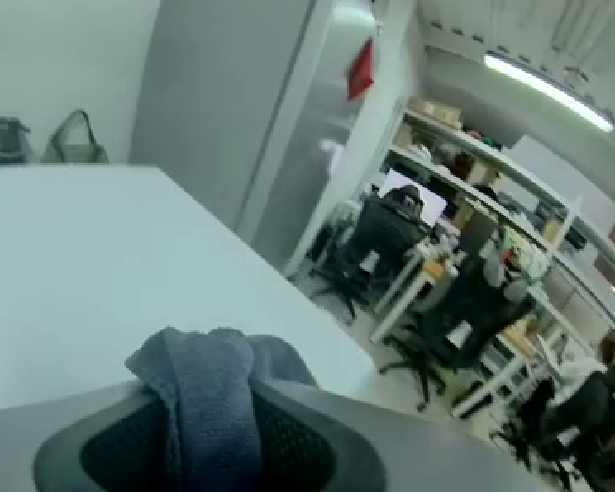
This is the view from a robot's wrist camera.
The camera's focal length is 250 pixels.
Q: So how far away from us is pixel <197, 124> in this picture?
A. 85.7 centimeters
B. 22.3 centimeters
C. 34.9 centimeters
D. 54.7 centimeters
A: D
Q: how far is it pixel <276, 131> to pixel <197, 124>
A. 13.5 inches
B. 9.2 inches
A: B
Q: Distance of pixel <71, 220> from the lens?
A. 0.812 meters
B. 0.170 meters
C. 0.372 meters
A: B
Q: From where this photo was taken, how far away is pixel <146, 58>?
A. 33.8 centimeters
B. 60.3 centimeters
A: B
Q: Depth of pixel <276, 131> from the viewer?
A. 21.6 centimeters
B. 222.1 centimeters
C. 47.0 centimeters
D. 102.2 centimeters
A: C
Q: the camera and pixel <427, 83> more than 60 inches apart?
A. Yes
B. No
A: A
